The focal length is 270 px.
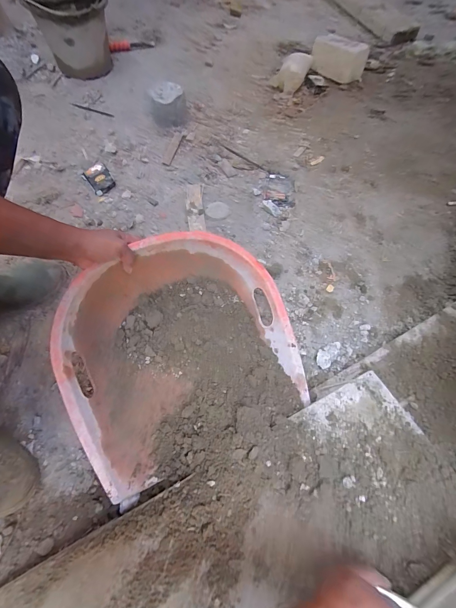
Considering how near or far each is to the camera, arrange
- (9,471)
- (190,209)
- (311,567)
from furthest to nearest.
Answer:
(190,209) → (9,471) → (311,567)

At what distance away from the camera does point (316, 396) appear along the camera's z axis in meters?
0.55

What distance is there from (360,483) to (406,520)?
2.98 inches

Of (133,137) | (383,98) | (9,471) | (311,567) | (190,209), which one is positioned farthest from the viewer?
(383,98)

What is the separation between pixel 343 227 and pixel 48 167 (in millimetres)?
900

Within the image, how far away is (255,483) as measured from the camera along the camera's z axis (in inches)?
17.61

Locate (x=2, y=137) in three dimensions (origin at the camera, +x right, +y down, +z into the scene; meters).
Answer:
(-0.304, -0.225, 0.371)

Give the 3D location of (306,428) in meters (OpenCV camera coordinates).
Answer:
(0.140, 0.222, 0.490)

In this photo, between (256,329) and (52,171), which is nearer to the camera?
(256,329)

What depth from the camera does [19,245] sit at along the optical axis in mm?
406

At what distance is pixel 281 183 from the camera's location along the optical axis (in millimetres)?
834

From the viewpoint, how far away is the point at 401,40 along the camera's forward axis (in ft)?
4.58

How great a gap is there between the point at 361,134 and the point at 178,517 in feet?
4.07

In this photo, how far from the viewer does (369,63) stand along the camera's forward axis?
1241mm

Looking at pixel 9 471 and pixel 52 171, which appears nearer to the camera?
pixel 9 471

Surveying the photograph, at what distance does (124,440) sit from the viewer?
493 millimetres

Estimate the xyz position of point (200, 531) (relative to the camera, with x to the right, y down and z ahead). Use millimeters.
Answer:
(-42, 341, 411)

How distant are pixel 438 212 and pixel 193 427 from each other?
0.92 metres

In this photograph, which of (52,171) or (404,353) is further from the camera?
(52,171)

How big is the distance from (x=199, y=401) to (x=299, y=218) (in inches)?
22.27

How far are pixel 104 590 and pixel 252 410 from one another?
1.066 feet

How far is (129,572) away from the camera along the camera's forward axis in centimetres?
40.1

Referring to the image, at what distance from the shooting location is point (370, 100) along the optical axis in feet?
3.58
